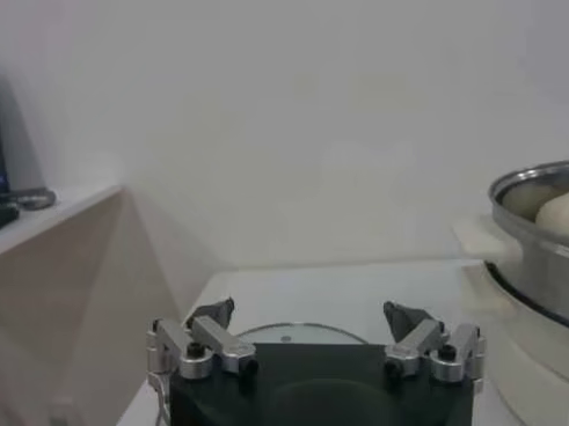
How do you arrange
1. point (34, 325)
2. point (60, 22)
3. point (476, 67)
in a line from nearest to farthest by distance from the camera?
1. point (476, 67)
2. point (60, 22)
3. point (34, 325)

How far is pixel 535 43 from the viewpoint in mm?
585

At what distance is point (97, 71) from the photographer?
71.8 cm

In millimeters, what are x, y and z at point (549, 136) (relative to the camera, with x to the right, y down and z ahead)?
(446, -129, 622)

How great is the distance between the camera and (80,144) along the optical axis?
2.526ft

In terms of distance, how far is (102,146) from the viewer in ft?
2.50

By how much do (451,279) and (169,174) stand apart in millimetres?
556

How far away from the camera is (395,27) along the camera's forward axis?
612 millimetres

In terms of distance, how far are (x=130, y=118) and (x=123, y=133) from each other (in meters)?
0.03

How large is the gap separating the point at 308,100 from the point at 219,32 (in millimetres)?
192

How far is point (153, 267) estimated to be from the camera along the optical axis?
2.736 feet

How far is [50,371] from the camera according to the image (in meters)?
0.99

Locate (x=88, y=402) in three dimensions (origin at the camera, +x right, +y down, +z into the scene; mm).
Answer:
(-513, 496, 1005)

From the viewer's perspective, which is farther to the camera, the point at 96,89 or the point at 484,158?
the point at 96,89

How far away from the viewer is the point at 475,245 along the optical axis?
13.30 inches

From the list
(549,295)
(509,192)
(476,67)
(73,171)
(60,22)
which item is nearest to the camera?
(549,295)

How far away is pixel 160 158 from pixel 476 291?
602mm

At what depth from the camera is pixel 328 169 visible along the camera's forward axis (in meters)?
0.70

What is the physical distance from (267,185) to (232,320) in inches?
10.09

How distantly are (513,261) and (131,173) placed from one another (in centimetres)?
68.6

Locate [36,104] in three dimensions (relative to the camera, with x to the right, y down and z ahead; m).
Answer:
(-0.488, -0.213, 0.760)

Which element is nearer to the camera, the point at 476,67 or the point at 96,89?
the point at 476,67

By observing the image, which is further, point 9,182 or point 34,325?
point 34,325
